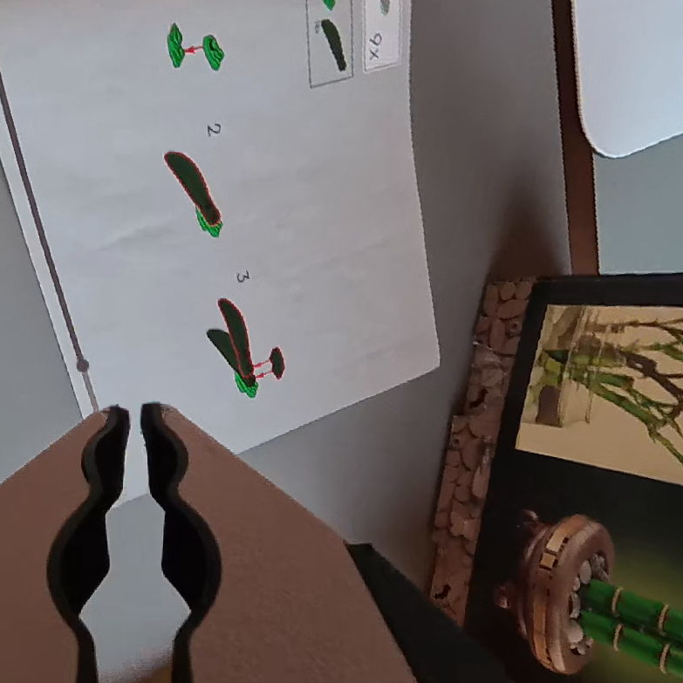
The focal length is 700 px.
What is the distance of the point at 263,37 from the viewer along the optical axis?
28.6 centimetres

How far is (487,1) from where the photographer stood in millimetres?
360

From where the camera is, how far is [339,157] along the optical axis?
318 millimetres

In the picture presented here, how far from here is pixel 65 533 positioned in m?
0.088

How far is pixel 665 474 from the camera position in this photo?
0.302 metres

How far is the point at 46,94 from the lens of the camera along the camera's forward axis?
237 millimetres

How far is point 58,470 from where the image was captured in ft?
0.333

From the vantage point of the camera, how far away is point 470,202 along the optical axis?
366 millimetres
